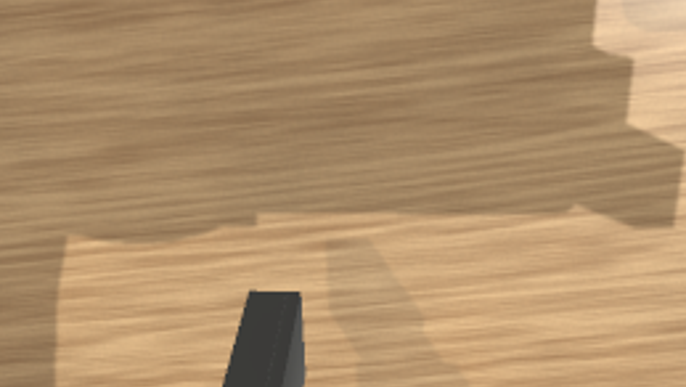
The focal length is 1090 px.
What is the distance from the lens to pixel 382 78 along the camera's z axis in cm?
18.0

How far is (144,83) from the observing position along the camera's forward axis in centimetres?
18.3

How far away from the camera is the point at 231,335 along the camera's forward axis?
0.207 m

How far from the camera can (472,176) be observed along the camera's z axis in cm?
18.7

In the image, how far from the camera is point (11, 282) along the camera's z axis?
20.4cm

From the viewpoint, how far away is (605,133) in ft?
0.597
